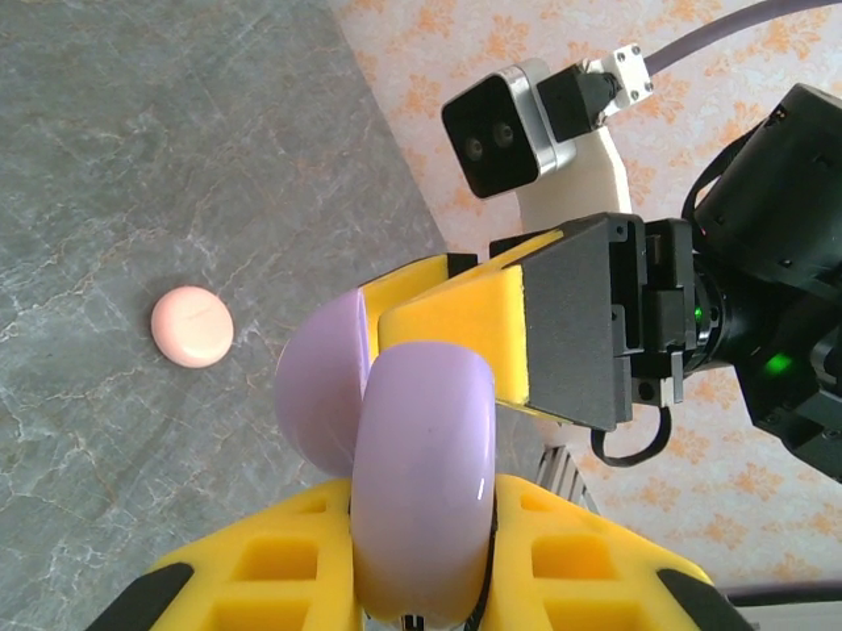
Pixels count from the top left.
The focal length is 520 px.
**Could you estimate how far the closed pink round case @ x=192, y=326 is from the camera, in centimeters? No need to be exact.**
30 cm or so.

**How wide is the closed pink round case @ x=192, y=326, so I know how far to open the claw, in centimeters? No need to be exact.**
Around 5 cm across.

